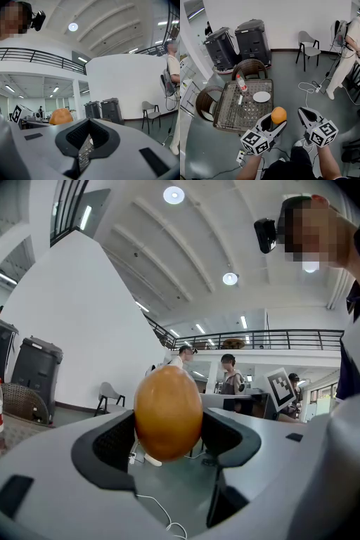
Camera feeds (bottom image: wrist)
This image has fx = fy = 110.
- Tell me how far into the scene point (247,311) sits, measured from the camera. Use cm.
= 495.1
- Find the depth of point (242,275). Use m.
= 3.824
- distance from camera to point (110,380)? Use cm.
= 210.2
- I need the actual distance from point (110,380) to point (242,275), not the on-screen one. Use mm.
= 6474
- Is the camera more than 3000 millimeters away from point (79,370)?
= nope
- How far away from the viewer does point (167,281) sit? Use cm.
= 512.7
